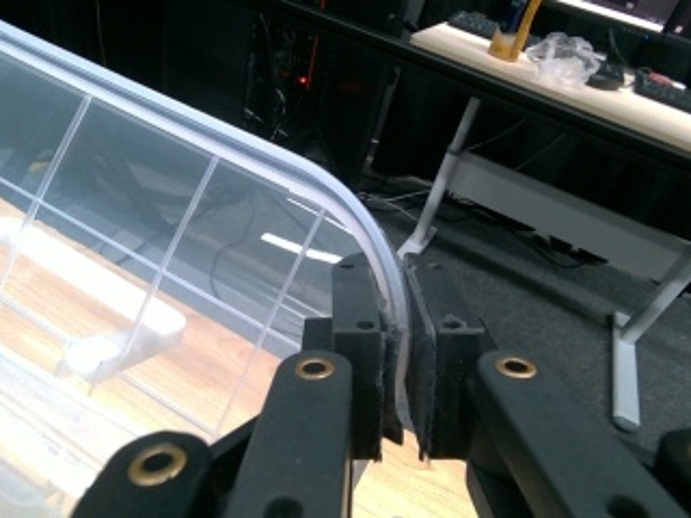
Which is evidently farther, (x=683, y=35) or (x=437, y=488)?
(x=683, y=35)

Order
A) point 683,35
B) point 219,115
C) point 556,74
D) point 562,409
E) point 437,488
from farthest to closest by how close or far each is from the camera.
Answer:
point 219,115
point 683,35
point 556,74
point 437,488
point 562,409

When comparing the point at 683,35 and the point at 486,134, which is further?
the point at 486,134

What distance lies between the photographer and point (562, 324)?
152.8cm

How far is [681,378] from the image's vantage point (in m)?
1.461

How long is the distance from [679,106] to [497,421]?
124.0cm

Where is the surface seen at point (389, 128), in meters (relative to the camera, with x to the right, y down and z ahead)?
(0.179, -0.525, 1.888)

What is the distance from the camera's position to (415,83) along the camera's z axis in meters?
1.748

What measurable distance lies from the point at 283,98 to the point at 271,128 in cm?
12.5

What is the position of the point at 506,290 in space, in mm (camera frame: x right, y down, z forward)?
(551, 108, 1603)

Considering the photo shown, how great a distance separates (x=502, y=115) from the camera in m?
1.566

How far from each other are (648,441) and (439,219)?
100.4cm

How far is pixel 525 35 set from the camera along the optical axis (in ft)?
3.187

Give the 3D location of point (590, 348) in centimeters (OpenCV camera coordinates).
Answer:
(77.5, 28.4, 147.1)

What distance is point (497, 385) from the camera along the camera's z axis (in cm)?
6.8

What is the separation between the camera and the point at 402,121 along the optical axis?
1854mm

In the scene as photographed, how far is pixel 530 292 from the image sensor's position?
5.335 feet

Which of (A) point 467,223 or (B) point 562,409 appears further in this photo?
(A) point 467,223

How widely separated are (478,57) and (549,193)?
2.067ft

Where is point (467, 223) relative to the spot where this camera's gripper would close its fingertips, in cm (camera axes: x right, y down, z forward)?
(48.2, -15.0, 177.5)

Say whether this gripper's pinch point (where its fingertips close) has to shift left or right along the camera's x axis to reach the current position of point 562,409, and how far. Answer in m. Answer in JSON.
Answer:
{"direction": "right", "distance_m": 0.019}

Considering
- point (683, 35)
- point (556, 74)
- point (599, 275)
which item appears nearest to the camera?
point (556, 74)

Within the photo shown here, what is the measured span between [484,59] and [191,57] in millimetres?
846

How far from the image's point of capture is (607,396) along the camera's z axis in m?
1.333

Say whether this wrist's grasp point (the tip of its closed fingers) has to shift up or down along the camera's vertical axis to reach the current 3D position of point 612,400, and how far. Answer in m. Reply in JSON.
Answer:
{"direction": "down", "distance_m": 0.393}

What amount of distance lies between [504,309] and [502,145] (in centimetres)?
56.7

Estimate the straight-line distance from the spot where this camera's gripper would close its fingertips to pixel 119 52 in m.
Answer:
1.384
